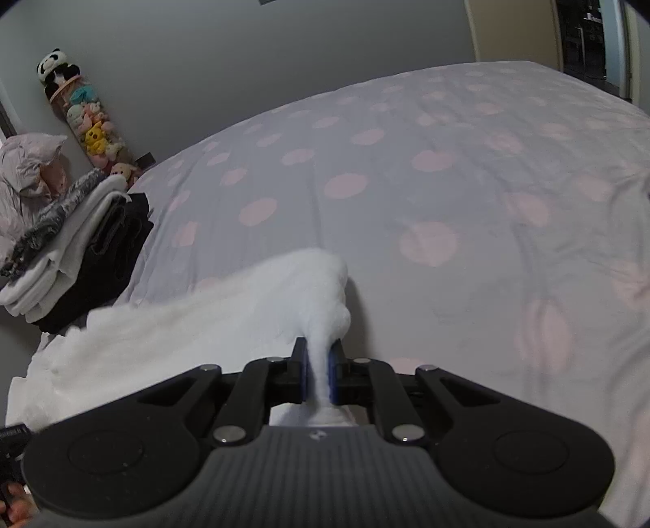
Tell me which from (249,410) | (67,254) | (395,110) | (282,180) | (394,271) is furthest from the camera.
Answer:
(395,110)

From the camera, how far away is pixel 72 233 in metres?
0.374

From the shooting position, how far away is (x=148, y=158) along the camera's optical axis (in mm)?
1695

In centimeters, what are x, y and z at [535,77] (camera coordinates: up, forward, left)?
(59.6, 60.0, -65.9)

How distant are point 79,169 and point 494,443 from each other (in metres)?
2.158

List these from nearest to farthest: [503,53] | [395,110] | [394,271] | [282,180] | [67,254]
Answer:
1. [394,271]
2. [67,254]
3. [282,180]
4. [395,110]
5. [503,53]

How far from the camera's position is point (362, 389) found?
0.306 feet

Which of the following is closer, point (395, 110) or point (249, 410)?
point (249, 410)

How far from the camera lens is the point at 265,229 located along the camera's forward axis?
0.439 metres

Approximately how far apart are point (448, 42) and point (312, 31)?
765 millimetres

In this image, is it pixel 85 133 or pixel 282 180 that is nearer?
pixel 282 180

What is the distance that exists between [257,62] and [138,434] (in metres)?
1.790

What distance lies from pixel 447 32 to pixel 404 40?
26.9 cm

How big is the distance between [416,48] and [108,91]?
1.851m

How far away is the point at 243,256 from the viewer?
1.356 feet

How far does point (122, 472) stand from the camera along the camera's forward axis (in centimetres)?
3.8

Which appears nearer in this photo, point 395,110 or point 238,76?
point 395,110

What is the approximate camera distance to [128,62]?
3.968 ft

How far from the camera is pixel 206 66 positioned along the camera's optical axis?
133.4 centimetres

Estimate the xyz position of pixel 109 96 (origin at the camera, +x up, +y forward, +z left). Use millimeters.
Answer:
(1108, 1325, 1303)

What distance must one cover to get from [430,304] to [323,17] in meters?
1.654

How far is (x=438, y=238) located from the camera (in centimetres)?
32.7

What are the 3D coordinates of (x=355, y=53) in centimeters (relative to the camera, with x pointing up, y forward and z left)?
(119.4, 133.1, -20.2)
